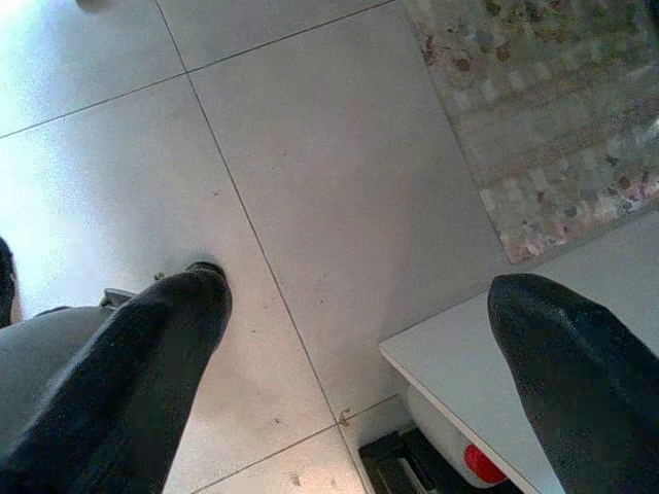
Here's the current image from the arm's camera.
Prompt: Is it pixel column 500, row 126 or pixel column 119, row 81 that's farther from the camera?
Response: Pixel column 500, row 126 lies farther out.

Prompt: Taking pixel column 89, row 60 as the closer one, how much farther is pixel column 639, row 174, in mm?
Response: Approximately 146mm.

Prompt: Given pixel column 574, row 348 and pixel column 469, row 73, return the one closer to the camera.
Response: Pixel column 574, row 348 sits closer.

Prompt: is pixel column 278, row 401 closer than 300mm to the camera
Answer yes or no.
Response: No

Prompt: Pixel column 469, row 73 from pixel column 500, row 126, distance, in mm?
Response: About 104mm.

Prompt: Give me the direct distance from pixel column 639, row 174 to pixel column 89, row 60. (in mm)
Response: Around 934mm, point to point.

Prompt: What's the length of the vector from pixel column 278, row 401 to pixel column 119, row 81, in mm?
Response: roughly 538mm

